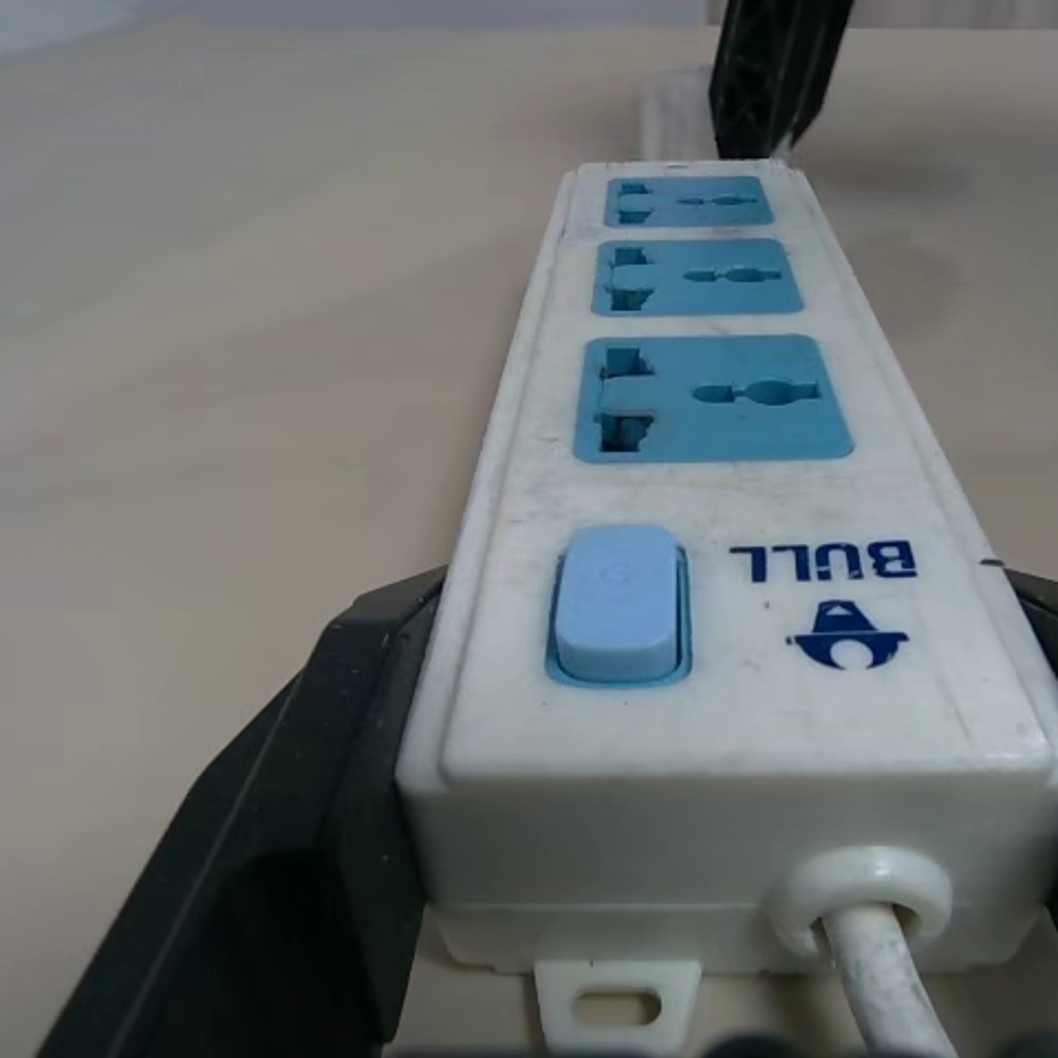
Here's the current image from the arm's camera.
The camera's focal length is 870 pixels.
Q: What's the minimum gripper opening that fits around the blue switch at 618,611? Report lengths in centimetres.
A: I'd put it at 1.2 centimetres.
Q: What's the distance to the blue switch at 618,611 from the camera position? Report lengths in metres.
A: Roughly 0.075 metres.
